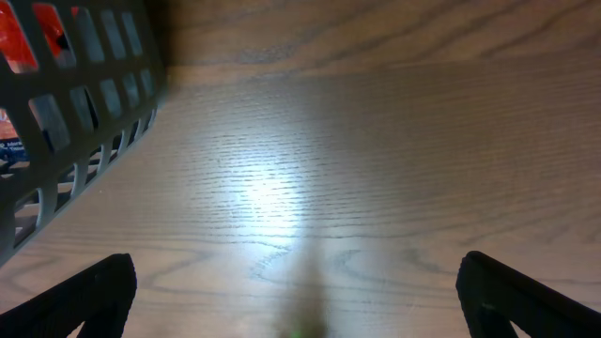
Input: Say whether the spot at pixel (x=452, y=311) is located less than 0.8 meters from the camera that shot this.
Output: Yes
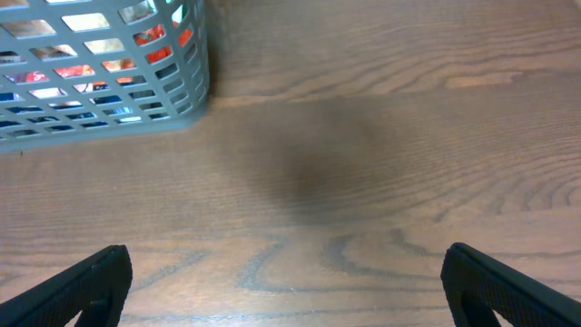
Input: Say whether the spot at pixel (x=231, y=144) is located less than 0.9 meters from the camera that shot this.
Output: Yes
